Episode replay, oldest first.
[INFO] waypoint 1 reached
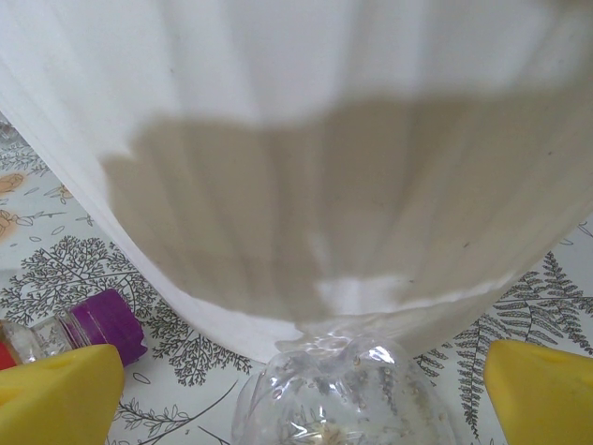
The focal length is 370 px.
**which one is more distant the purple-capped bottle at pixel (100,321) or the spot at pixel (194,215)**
The purple-capped bottle at pixel (100,321)

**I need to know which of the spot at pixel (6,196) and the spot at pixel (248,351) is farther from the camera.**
The spot at pixel (6,196)

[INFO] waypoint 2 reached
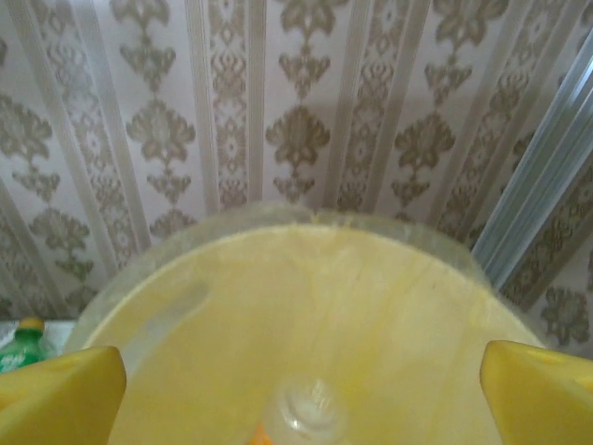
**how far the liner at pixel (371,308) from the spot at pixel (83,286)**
41.7 cm

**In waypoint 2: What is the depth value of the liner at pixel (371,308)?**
29.6 cm

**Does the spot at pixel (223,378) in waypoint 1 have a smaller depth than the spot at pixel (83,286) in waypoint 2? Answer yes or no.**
Yes

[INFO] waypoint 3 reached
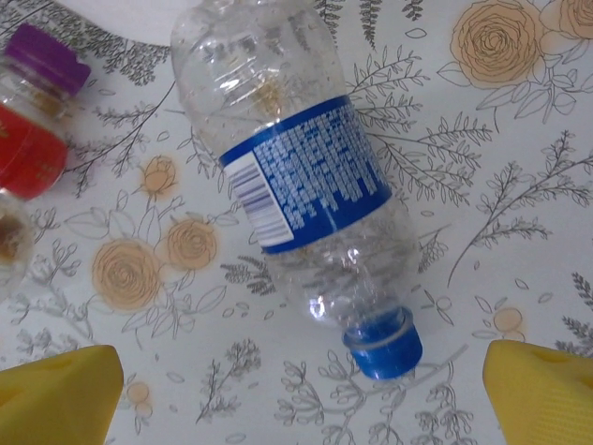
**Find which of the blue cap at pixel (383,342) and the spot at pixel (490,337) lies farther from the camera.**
The spot at pixel (490,337)

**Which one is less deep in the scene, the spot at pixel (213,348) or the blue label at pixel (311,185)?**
The blue label at pixel (311,185)

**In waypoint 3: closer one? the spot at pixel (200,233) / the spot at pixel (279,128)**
The spot at pixel (279,128)

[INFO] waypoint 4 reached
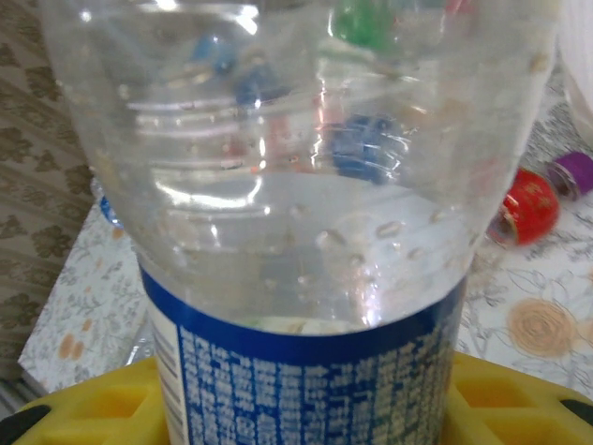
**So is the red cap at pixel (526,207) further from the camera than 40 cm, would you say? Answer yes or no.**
No

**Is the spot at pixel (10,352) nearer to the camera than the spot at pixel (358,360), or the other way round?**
The spot at pixel (358,360)

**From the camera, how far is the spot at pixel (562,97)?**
29.8 cm

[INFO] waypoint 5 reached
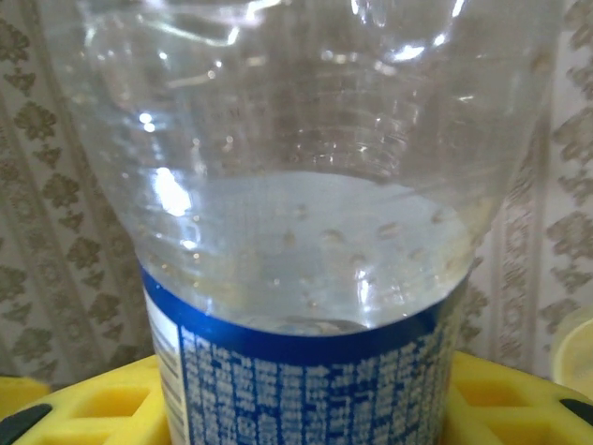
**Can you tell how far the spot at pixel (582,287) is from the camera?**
50.9 cm

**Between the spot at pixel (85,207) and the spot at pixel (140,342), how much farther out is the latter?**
12.3 cm

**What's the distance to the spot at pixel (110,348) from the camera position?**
82.4 cm

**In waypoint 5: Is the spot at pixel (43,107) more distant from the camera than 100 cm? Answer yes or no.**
No

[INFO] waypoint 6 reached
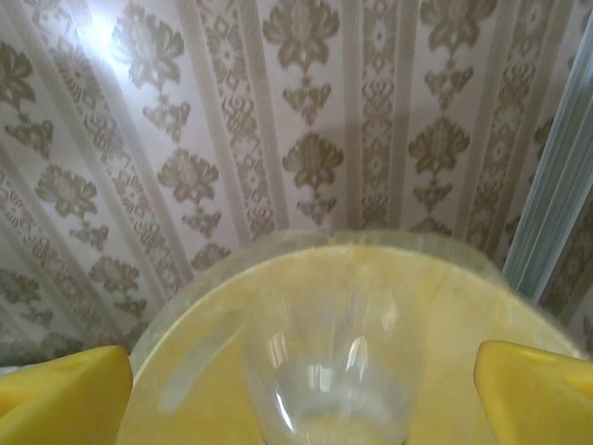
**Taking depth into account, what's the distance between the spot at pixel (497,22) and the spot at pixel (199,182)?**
33.7 cm

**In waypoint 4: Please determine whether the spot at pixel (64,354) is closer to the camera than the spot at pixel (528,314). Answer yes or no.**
No

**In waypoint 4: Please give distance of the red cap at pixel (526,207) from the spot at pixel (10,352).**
86.2 cm

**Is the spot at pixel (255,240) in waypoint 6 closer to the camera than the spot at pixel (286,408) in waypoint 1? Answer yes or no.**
No

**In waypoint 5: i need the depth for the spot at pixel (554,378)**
28.1 cm

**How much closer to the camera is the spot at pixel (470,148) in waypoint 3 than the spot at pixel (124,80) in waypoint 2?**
17.0 cm

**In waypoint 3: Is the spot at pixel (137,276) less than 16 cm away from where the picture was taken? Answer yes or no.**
No

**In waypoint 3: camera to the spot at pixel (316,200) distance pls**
12.3 cm

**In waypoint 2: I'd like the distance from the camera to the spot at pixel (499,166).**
43.0 cm

